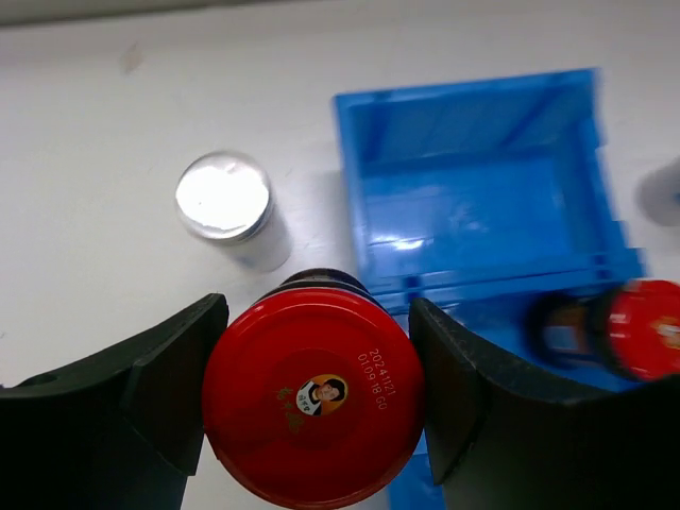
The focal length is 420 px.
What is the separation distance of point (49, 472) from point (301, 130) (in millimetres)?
398

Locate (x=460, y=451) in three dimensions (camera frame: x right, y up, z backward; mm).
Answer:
(26, -39, -83)

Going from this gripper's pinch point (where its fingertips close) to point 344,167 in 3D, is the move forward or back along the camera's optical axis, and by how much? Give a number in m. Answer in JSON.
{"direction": "forward", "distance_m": 0.153}

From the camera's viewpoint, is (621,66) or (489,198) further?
(621,66)

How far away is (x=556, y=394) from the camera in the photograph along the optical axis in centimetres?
6.3

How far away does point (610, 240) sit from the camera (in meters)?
0.355

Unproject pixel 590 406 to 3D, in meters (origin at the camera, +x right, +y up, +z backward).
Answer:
(0.027, -0.015, -0.043)

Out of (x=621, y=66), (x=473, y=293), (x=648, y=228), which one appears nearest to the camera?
(x=473, y=293)

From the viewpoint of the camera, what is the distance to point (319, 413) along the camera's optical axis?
0.370 feet

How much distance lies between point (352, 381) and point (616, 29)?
53.1 centimetres

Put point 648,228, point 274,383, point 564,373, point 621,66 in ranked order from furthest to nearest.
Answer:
1. point 621,66
2. point 648,228
3. point 564,373
4. point 274,383

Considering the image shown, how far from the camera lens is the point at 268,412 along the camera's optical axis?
11.3 centimetres

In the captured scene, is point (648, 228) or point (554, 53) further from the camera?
point (554, 53)

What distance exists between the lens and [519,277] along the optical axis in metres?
0.289

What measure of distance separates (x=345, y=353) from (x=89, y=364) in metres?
0.061

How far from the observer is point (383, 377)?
0.369 feet

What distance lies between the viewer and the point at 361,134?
0.355 m

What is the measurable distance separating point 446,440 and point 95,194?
1.390 ft

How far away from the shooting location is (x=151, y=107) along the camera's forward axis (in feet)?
1.400

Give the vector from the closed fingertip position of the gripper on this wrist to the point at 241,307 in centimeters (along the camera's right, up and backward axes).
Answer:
(-8.0, -2.9, -24.4)

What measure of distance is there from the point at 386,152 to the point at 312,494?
33.7 centimetres

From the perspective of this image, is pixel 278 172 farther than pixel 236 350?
Yes

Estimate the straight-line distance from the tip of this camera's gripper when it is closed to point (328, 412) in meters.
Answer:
0.045

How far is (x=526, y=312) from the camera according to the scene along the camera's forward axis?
0.389m

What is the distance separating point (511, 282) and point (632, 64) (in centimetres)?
33.2

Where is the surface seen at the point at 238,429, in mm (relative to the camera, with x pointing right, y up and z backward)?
(-25, -46, -112)

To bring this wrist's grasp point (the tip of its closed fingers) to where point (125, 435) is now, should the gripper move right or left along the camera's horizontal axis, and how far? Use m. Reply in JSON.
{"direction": "left", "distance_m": 0.034}
